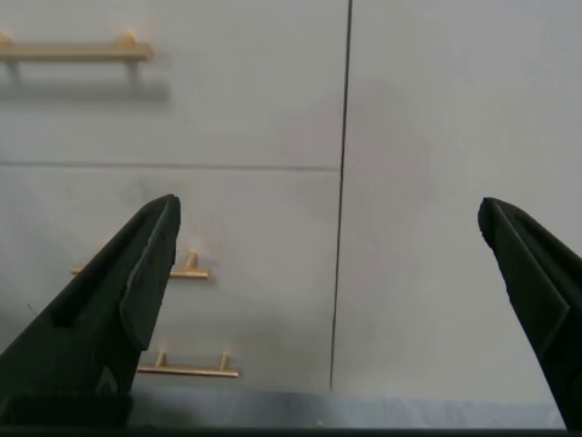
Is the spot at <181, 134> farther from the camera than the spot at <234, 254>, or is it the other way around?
Probably the spot at <234, 254>.
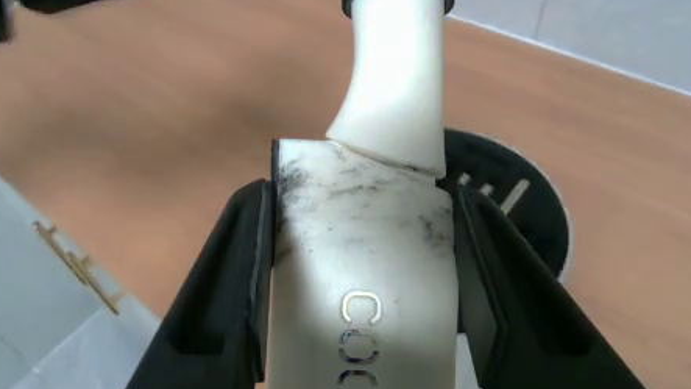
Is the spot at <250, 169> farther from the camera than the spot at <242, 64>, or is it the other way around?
Probably the spot at <242, 64>.
